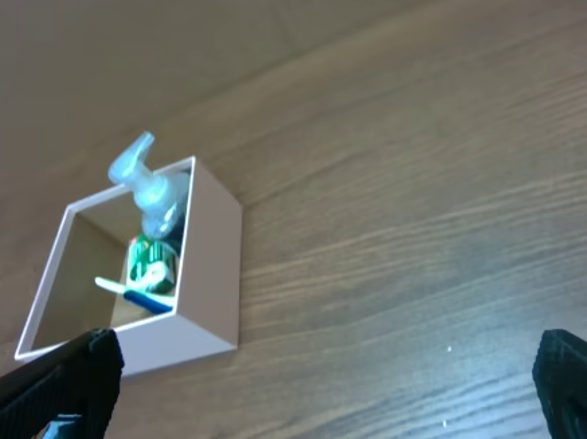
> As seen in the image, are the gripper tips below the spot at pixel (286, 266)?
Yes
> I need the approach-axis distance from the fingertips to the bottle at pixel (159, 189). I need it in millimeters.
323 mm
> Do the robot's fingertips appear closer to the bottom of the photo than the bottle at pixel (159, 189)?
Yes
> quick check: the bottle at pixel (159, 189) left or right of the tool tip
Left
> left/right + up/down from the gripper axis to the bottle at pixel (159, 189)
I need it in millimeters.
164 mm left / 104 mm down
